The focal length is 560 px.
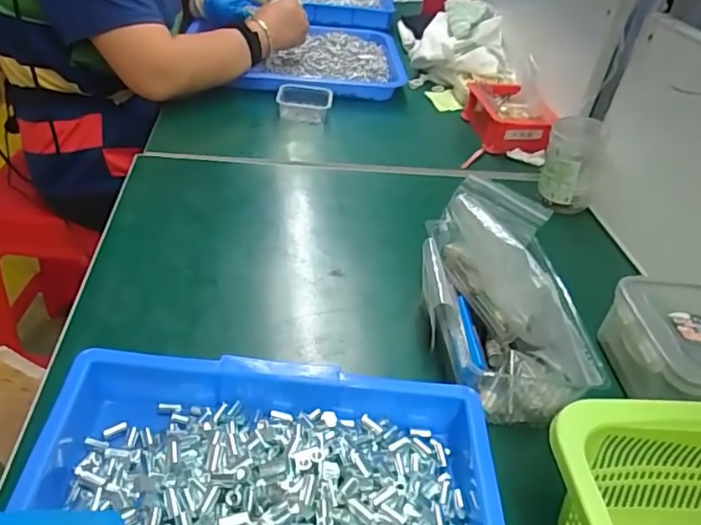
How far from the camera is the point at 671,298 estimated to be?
1.644 ft

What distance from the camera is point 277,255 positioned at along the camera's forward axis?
1.896 feet

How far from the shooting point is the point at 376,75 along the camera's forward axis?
38.77 inches

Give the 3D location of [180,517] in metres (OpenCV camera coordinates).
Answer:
(-0.094, 0.141, 0.298)

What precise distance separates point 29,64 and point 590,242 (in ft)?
2.83

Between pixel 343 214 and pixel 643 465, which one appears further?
pixel 343 214

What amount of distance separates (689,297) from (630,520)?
0.21m

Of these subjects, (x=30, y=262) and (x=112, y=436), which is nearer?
(x=112, y=436)

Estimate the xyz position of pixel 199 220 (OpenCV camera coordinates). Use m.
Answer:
(-0.165, -0.045, 0.598)

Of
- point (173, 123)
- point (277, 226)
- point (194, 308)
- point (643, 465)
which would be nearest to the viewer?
point (643, 465)

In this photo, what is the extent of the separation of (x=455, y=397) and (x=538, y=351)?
102 millimetres

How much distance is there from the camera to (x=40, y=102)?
93.0 cm

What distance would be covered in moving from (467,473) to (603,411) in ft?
0.34

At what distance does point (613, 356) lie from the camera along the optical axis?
20.49 inches

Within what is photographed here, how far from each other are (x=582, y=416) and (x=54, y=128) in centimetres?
86.4

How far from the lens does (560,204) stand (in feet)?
2.31

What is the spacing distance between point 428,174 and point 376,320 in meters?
0.28

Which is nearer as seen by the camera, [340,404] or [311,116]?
[340,404]

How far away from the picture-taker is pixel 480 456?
0.40m

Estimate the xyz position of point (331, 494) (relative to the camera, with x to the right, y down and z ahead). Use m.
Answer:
(-0.011, 0.136, 0.325)

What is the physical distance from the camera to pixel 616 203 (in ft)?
2.27

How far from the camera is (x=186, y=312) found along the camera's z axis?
0.50 m

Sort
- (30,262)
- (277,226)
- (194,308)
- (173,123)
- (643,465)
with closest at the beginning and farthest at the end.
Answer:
(643,465) < (194,308) < (277,226) < (173,123) < (30,262)
